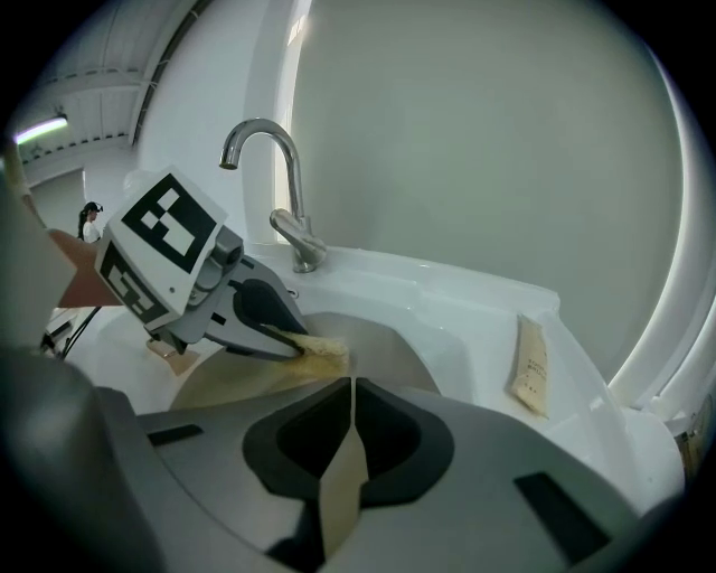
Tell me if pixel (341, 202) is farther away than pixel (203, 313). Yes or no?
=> Yes
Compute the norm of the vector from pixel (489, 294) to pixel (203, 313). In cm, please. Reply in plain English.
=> The 3D distance between pixel (489, 294) and pixel (203, 313) comes to 38.0 centimeters.
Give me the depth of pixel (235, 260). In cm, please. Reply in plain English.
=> The distance between the lens and pixel (235, 260) is 12.1 centimeters.
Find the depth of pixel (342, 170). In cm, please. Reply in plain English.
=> The z-distance from the camera to pixel (342, 170) is 39.7 centimeters.
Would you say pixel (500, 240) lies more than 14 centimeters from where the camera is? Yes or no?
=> Yes
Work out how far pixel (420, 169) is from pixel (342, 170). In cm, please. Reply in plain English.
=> The distance separating pixel (420, 169) and pixel (342, 170) is roughly 20.0 centimeters.
